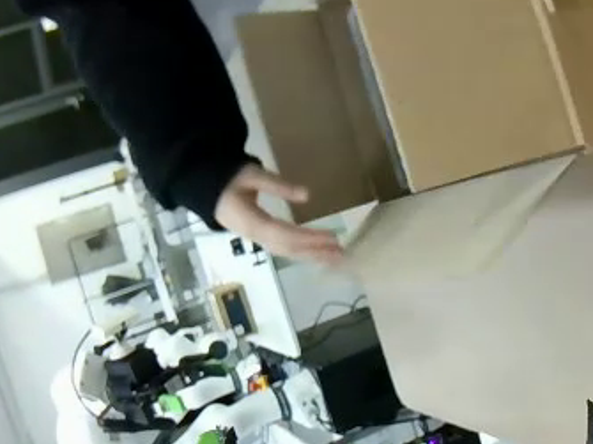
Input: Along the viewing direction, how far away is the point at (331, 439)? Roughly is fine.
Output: approximately 2.2 metres
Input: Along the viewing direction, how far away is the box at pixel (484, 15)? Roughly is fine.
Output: approximately 0.4 metres
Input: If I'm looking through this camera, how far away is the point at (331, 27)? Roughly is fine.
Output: approximately 0.8 metres
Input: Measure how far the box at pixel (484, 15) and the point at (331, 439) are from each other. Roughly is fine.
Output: approximately 2.0 metres
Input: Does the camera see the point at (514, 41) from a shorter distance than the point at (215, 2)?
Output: yes
